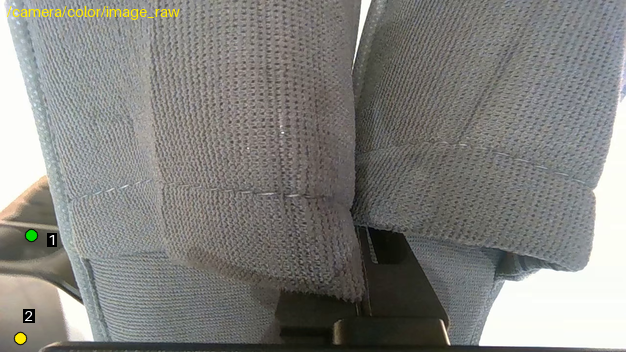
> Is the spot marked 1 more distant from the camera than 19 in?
no
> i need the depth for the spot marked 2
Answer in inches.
approx. 10.5 in
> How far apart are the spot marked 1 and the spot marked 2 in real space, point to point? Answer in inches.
approx. 3.5 in
